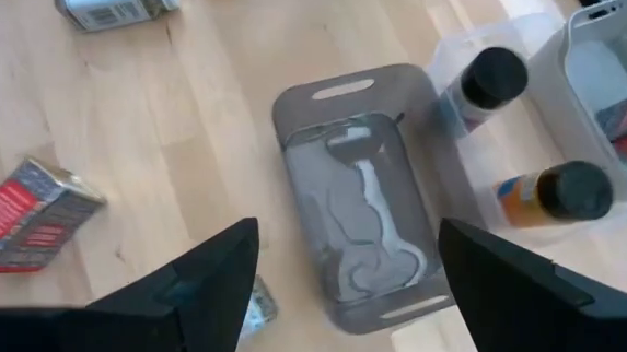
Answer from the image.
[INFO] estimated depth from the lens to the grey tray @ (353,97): 33.3 centimetres
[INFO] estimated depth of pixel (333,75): 38.3 centimetres
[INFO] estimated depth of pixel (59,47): 37.0 centimetres
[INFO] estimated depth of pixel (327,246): 34.1 centimetres
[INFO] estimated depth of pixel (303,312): 32.6 centimetres
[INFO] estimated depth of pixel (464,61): 39.6 centimetres
